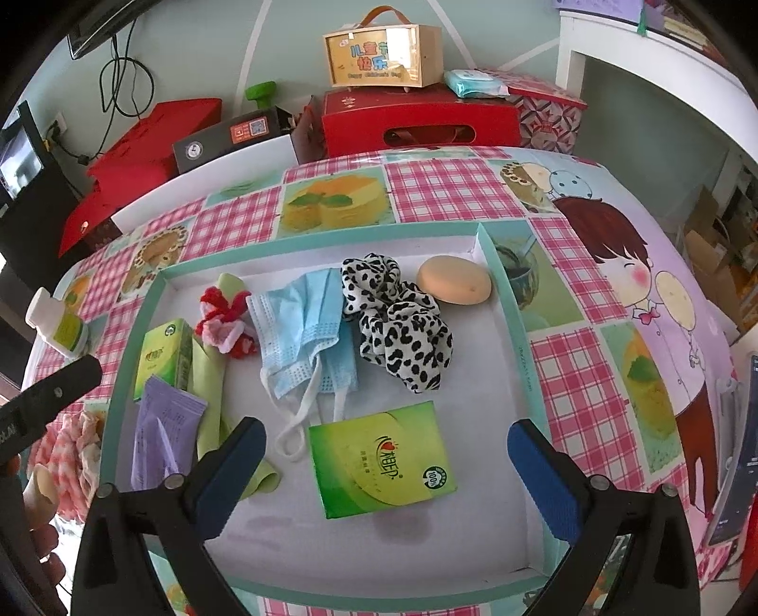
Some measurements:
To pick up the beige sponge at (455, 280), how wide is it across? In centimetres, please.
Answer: Something like 4.8 cm.
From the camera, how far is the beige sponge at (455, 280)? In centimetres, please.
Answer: Roughly 17.0 cm.
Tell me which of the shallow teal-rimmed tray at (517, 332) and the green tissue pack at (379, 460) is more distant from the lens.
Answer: The shallow teal-rimmed tray is the farther one.
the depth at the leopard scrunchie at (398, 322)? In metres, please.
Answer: The leopard scrunchie at (398, 322) sits about 0.134 m away.
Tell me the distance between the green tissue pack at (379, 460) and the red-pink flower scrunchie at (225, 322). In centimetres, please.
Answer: Roughly 12.5 cm.
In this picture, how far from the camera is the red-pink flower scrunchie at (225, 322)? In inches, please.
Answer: That's 6.5 in.
